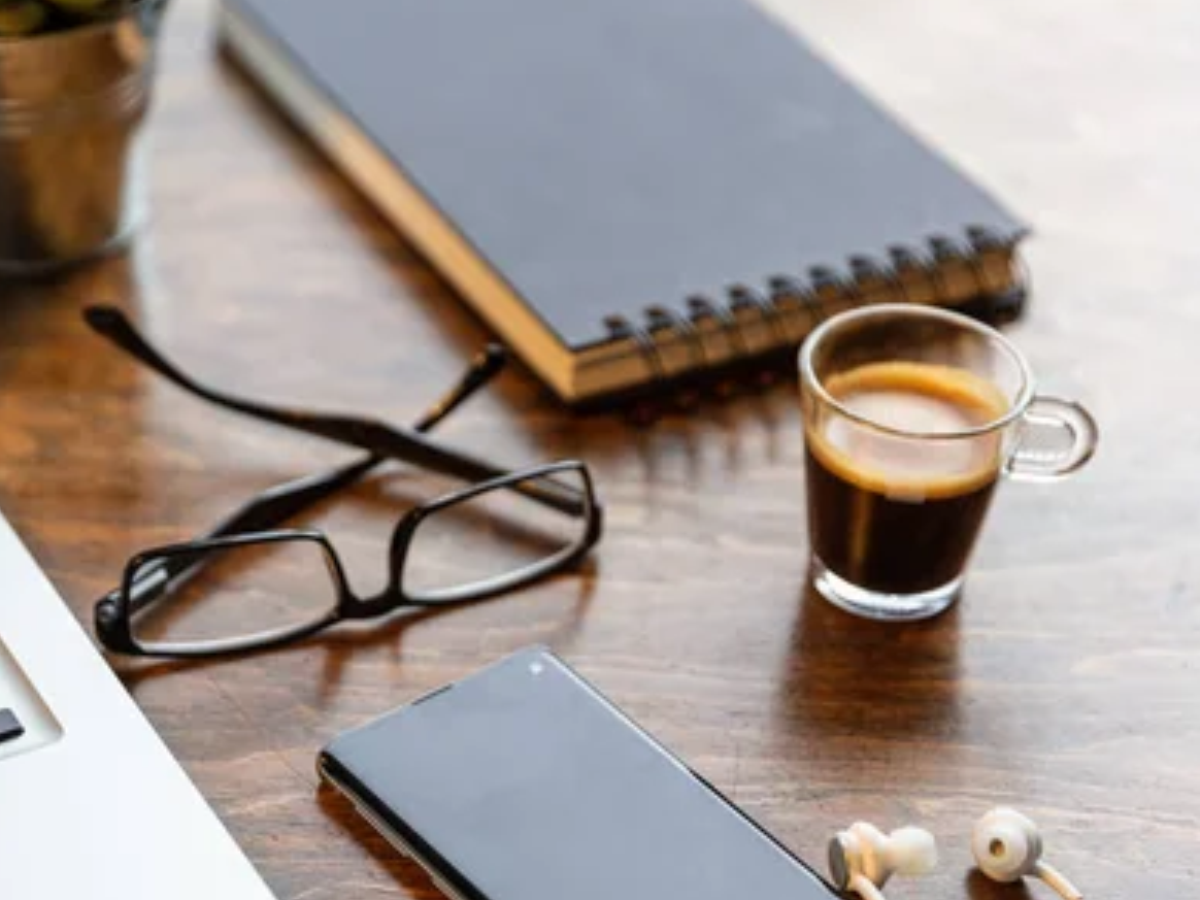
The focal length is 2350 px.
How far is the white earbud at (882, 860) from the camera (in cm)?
78.0
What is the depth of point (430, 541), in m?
0.936
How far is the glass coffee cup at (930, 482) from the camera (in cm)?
89.8
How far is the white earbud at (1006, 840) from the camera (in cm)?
79.3
